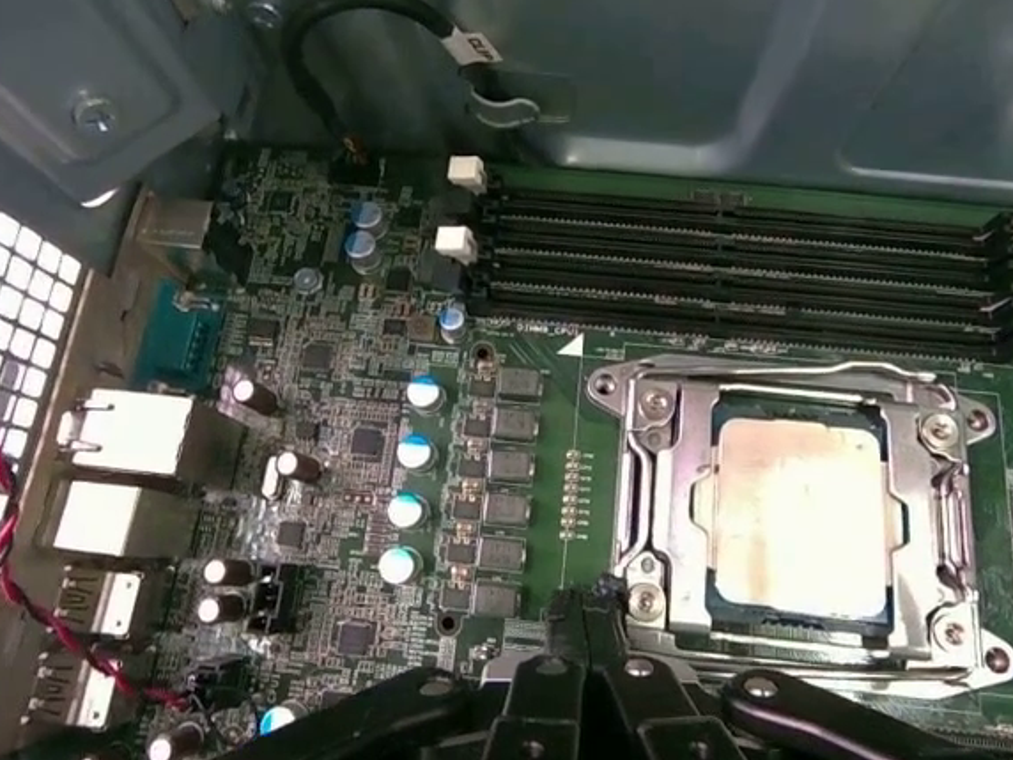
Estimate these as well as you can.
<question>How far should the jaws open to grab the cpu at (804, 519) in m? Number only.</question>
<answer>0.046</answer>
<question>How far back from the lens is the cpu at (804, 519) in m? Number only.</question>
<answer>0.164</answer>
